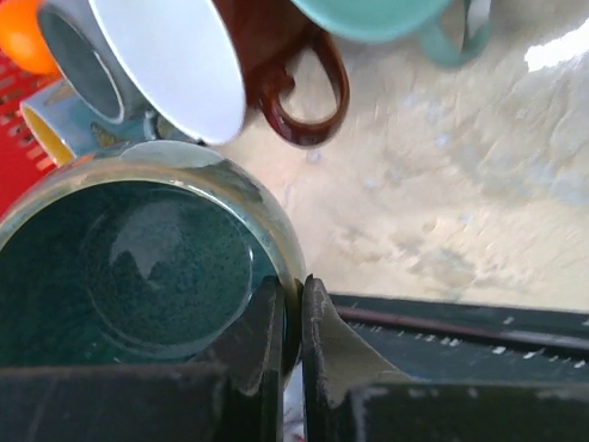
The actual distance between the point at (235, 153) and the point at (186, 93) is close to 16.2 cm.
Of the pair the point at (245, 145) and the point at (186, 93), the one farther out is the point at (245, 145).
The point at (283, 182) sits 39.7 cm from the camera.
Looking at the point at (235, 153) and the point at (384, 65), what sits nearer the lens is the point at (384, 65).
Depth-wise, the point at (477, 147) exceeds the point at (96, 239) by 7.1 cm.
The distance separating the point at (96, 239) and the point at (384, 65) is roughly 16.5 cm.
